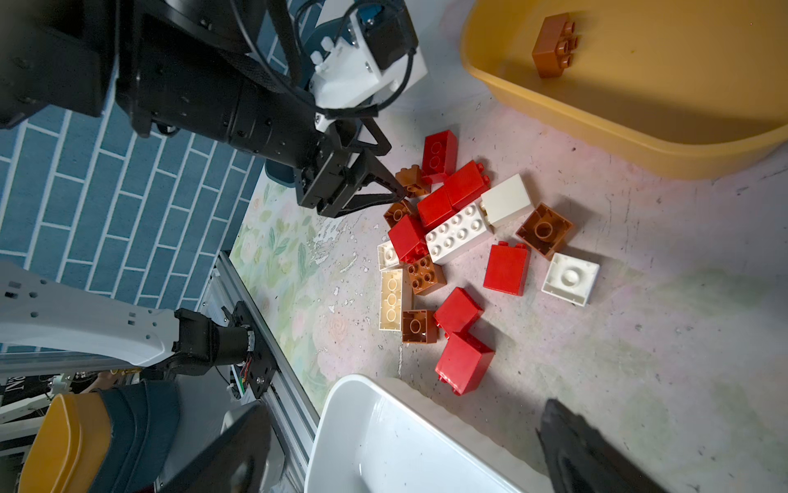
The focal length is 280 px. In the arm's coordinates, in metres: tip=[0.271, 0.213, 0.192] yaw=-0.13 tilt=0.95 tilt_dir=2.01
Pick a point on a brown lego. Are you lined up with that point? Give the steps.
Brown lego: pixel (543, 231)
Spot straight below the gripper: (529, 371)
Gap right in the picture: about 0.027 m
Gap up in the picture: about 0.106 m
Picture right, in the arm's axes = (cos(yaw), sin(yaw)) = (cos(-0.13), sin(-0.13)) = (0.992, -0.130)
Picture up, in the arm's axes = (-sin(yaw), cos(yaw)) = (0.130, 0.992)
Move = gap right * picture right + gap up * picture up = 0.027 * (0.992, -0.130) + 0.106 * (0.130, 0.992) = (0.041, 0.102) m
Target = tip + move = (0.271, 0.213) + (0.041, 0.102) = (0.312, 0.315) m
Distance to move = sqrt(0.041^2 + 0.102^2) = 0.110 m
Lined up (within 0.02 m)? 0.110 >= 0.02, so no
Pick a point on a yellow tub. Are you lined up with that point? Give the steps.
Yellow tub: pixel (671, 89)
Spot straight below the gripper: (529, 371)
Gap right in the picture: about 0.126 m
Gap up in the picture: about 0.194 m
Picture right, in the arm's axes = (cos(yaw), sin(yaw)) = (cos(-0.13), sin(-0.13)) = (0.992, -0.130)
Picture up, in the arm's axes = (-sin(yaw), cos(yaw)) = (0.130, 0.992)
Move = gap right * picture right + gap up * picture up = 0.126 * (0.992, -0.130) + 0.194 * (0.130, 0.992) = (0.150, 0.176) m
Target = tip + move = (0.271, 0.213) + (0.150, 0.176) = (0.421, 0.389) m
Distance to move = sqrt(0.150^2 + 0.176^2) = 0.231 m
Lined up (within 0.02 m)? 0.231 >= 0.02, so no
